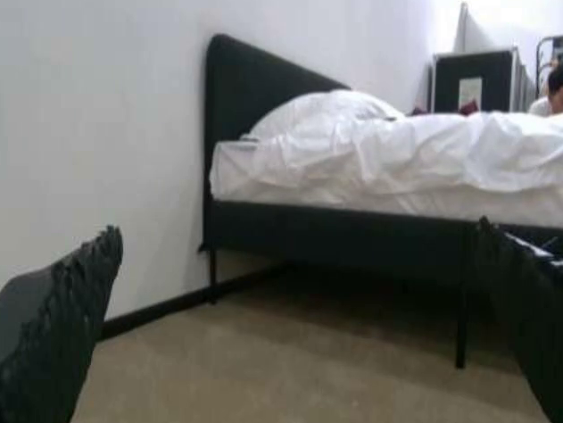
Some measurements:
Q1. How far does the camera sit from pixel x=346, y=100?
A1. 187.1 cm

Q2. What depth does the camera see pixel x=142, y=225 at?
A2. 154.8 cm

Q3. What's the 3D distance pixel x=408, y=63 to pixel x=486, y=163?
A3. 308.8 cm

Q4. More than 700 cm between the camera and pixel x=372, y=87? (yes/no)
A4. No

